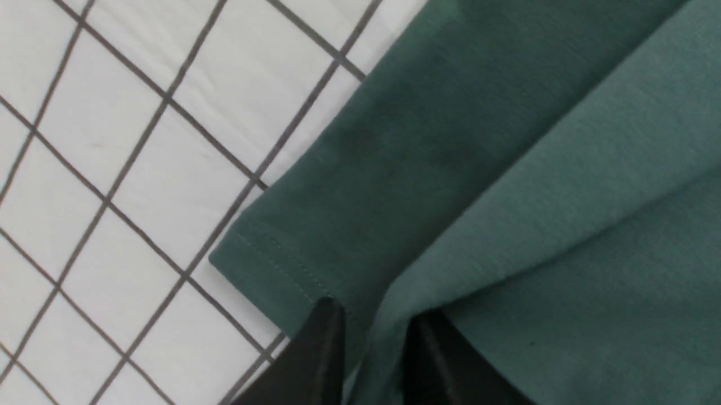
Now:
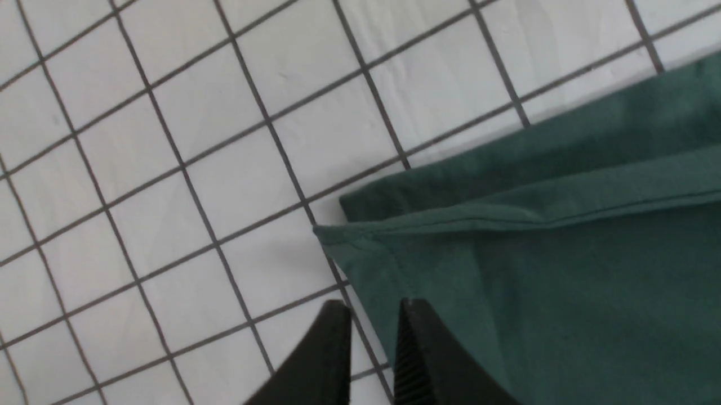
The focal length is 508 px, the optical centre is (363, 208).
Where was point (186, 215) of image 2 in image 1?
[84, 333]
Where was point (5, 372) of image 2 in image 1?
out of view
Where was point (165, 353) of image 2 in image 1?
out of view
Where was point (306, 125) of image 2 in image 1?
[143, 189]
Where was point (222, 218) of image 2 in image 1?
[117, 323]
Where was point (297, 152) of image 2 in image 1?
[149, 222]
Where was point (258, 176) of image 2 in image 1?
[126, 264]
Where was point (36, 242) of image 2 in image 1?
out of view
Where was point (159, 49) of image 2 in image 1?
out of view
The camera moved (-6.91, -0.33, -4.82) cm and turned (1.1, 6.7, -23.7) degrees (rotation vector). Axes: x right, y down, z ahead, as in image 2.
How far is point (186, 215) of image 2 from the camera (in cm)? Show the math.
Same point in image 1: (84, 333)
Lens distortion: small
Corrected for the turn = (84, 333) rotated by (-1.1, -6.7, 23.7) degrees = (-31, 208)
Disparity in x = -31 - 186 = -217 px
Pixels from centre = -31 - 363 = -394 px
Depth = (focal length * move right - pixels from centre * move ahead) / disparity = (508 * (-6.91) - (-394) * (-4.82)) / (-217) = (-3510.28 - 1899.08) / (-217) = -5409.36 / (-217) = 24.9 cm
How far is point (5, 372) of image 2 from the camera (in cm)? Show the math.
Same point in image 1: out of view, so can't triangulate
Depth by eye ≈ 29.9 cm
